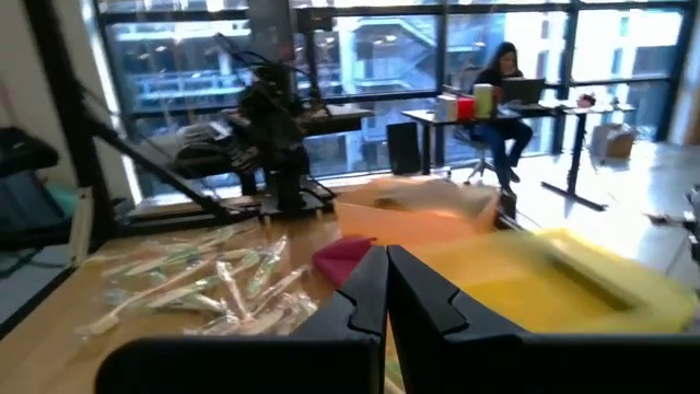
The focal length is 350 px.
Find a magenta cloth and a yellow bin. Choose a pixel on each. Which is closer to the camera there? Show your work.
Magenta cloth: at (336, 258), depth ≈ 54.1 cm
Yellow bin: at (555, 284), depth ≈ 46.3 cm
Compare the depths: 46.3 < 54.1
Closer: yellow bin
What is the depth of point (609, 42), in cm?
414.2
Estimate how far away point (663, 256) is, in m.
2.16
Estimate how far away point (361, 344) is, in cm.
3.4
